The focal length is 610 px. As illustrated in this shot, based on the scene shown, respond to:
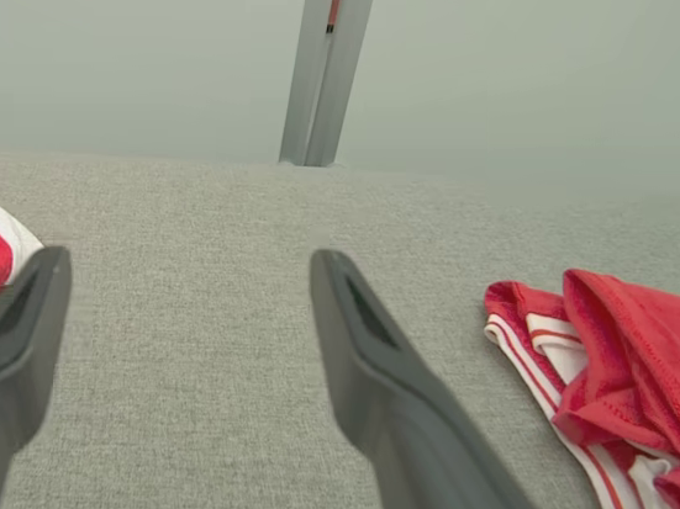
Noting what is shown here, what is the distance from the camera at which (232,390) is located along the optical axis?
26.1cm

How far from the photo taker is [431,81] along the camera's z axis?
81.1 cm

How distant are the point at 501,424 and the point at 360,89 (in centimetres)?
58.2

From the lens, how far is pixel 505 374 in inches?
12.30

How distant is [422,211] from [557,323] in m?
0.145

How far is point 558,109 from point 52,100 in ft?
2.152

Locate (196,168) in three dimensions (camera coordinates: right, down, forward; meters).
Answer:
(-0.107, -0.067, 0.451)

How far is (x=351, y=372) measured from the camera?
0.086 metres

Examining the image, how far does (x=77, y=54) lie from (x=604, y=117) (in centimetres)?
69.2

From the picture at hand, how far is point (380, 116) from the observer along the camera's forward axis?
821mm

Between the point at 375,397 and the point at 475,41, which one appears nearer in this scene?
the point at 375,397

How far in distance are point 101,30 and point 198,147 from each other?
0.191 m

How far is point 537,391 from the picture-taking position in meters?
0.299

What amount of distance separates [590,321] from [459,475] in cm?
26.0

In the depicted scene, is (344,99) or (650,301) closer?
(650,301)

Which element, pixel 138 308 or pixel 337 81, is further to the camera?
pixel 337 81

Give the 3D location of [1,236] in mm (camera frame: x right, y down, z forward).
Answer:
(-159, -9, 259)

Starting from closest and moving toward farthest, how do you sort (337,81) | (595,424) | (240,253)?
(595,424) → (240,253) → (337,81)

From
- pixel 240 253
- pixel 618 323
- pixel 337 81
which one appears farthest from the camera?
pixel 337 81

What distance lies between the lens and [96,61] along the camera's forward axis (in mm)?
677

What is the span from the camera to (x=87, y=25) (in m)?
0.652

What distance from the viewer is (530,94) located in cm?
85.5

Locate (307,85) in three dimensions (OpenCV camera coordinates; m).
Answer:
(-0.040, -0.214, 0.771)
